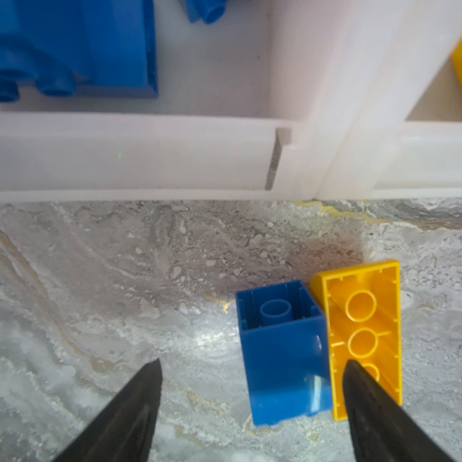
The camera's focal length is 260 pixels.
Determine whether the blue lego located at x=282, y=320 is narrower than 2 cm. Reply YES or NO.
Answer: NO
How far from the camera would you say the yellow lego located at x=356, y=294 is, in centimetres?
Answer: Approximately 10.6 cm
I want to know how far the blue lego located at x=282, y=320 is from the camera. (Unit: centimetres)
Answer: Approximately 9.7 cm
